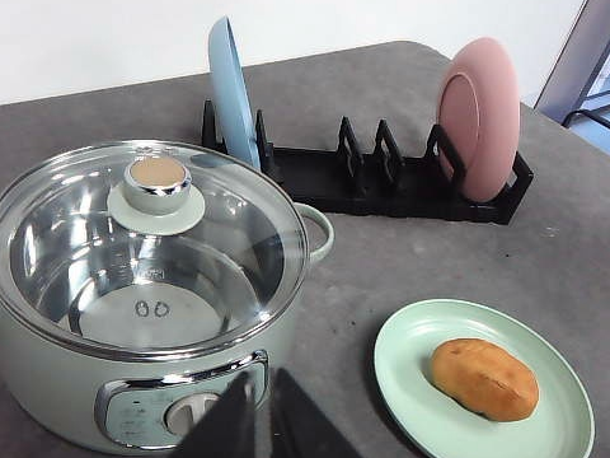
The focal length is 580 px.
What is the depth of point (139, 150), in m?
0.519
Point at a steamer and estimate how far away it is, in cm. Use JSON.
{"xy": [141, 350], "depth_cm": 36.2}
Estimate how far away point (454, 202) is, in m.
0.743
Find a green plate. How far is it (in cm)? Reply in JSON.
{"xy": [483, 453], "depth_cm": 50.0}
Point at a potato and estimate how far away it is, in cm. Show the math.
Pixel: (483, 379)
Edges: (465, 408), (505, 350)
Size in the image = sqrt((505 - 465)**2 + (408 - 350)**2) = 70 px
Actual size ~ 6.3 cm
Depth = focal length * actual size / size in the image = 580 * 6.3 / 70 = 52.2 cm
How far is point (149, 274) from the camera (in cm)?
53.9
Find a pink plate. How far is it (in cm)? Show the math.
Pixel: (479, 115)
Edges: (479, 38), (479, 202)
Size in the image = 202 - 38 = 164 px
Actual size ~ 19.4 cm
Depth = focal length * actual size / size in the image = 580 * 19.4 / 164 = 68.6 cm
